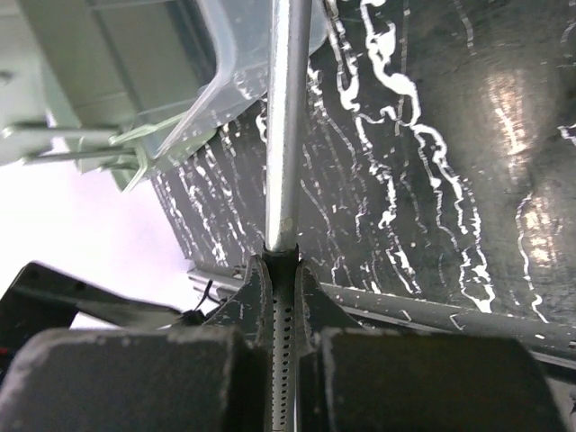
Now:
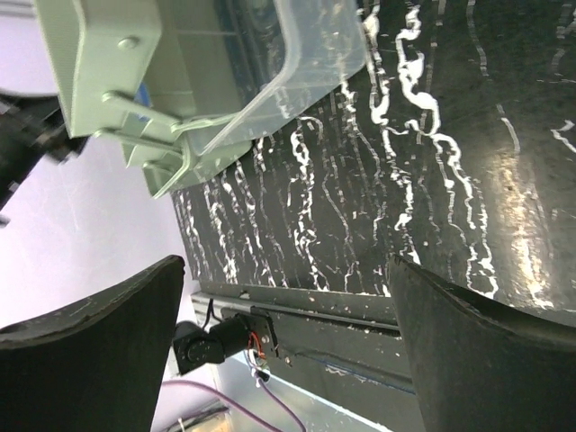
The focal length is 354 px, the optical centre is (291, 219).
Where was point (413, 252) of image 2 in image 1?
[400, 252]
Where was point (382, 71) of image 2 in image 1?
[347, 46]
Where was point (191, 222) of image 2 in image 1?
[173, 204]
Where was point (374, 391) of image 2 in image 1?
hidden
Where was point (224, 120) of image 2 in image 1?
[170, 122]
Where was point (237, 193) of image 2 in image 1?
[211, 177]
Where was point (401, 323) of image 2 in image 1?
on the gripper
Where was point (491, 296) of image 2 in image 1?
[487, 304]
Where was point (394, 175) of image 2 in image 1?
[373, 169]
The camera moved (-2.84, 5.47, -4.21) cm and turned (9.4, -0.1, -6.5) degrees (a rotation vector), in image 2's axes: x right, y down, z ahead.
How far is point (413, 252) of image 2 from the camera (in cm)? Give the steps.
Same point in image 1: (400, 252)
Lens distortion: small
Without the rotation = (400, 252) rotated by (-9.4, 0.1, 6.5) degrees = (396, 325)
Disparity in y = 325 - 252 = 73 px
Pixels from centre = 325 - 219 = 106 px
Depth = (focal length * move down - pixels from centre * move ahead) / disparity = (354 * 5.47 - 106 * (-4.21)) / 73 = (1936.38 - (-446.26)) / 73 = 2382.64 / 73 = 32.6 cm
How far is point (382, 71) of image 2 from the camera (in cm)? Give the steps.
Same point in image 1: (347, 46)
Lens distortion: small
Without the rotation = (347, 46) rotated by (-9.4, 0.1, 6.5) degrees = (359, 120)
Disparity in y = 120 - 71 = 49 px
Pixels from centre = 120 - 219 = -99 px
Depth = (focal length * move down - pixels from centre * move ahead) / disparity = (354 * 5.47 - (-99) * (-4.21)) / 49 = (1936.38 - 416.79) / 49 = 1519.59 / 49 = 31.0 cm
